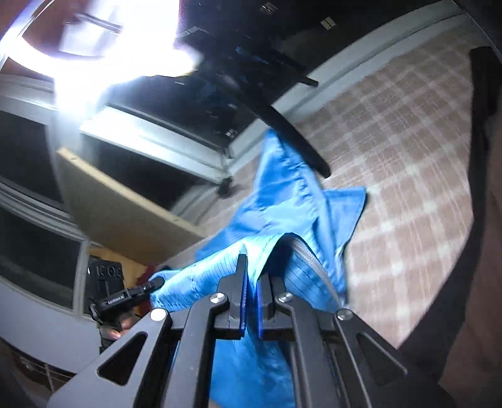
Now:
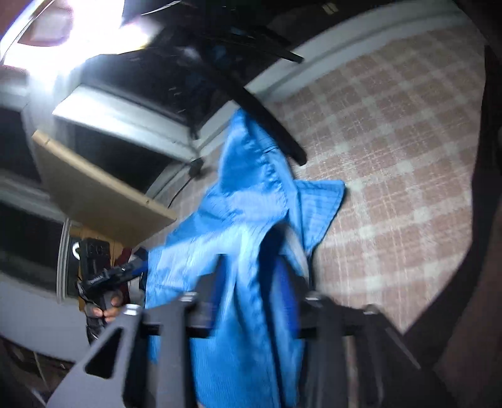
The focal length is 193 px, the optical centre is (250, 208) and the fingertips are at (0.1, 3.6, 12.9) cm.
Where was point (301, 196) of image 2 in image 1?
[329, 203]
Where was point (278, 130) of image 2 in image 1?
[305, 147]
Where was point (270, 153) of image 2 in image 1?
[300, 168]
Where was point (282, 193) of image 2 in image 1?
[313, 204]
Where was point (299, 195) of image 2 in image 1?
[327, 202]
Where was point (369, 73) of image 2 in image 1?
[376, 92]
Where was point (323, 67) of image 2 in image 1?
[335, 89]
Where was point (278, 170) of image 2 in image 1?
[309, 183]
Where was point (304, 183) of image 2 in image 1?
[331, 192]
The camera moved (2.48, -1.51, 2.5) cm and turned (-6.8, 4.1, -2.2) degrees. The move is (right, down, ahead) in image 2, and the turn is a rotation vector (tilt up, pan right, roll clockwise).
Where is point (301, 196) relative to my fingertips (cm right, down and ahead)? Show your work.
Same point in image 1: (329, 203)
Lens distortion: too large to triangulate
Depth by eye ≈ 17.4 cm
Right of the camera = (x - centre x) · depth / focal length = (301 - 250) · 17.4 / 193 = 4.6 cm
Down from the camera = (y - centre y) · depth / focal length = (196 - 208) · 17.4 / 193 = -1.1 cm
Offset = (right, down, depth) - fingertips = (4.6, -1.1, 17.4) - (0.1, 3.6, 12.9) = (4.5, -4.7, 4.5) cm
Would the fingertips close on that exact spot? no
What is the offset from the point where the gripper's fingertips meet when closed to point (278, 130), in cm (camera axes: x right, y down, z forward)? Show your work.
Same point in image 1: (305, 147)
Lens distortion: too large to triangulate
Depth by eye ≈ 16.4 cm
Right of the camera ≈ 2.5 cm
Down from the camera ≈ -7.1 cm
Offset = (right, down, depth) - fingertips = (2.5, -7.1, 16.4) - (0.1, 3.6, 12.9) = (2.4, -10.7, 3.5) cm
Would the fingertips close on that exact spot? no
